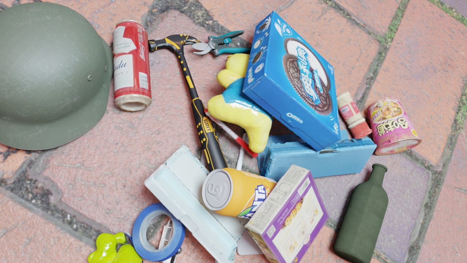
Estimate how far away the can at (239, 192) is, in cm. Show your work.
Opposite edges: (202, 185), (264, 200)
Physical size ≈ 11.2 cm
Apparent size = √((264 - 202)² + (200 - 185)²) = 64 px
Focal length ≈ 330 px
Depth = focal length × physical size / apparent size = 330 × 11.2 / 64 = 57.7 cm
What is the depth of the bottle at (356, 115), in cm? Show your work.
Opposite edges: (339, 94), (364, 137)
Physical size ≈ 11.1 cm
Apparent size = √((364 - 339)² + (137 - 94)²) = 50 px
Depth = focal length × physical size / apparent size = 330 × 11.1 / 50 = 73.3 cm
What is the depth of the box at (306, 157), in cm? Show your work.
Opposite edges: (256, 158), (374, 150)
Physical size ≈ 24.7 cm
Apparent size = √((374 - 256)² + (158 - 150)²) = 118 px
Depth = focal length × physical size / apparent size = 330 × 24.7 / 118 = 69.1 cm
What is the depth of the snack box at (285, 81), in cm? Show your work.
Opposite edges: (250, 52), (340, 138)
Physical size ≈ 24.4 cm
Apparent size = √((340 - 250)² + (138 - 52)²) = 124 px
Depth = focal length × physical size / apparent size = 330 × 24.4 / 124 = 64.9 cm
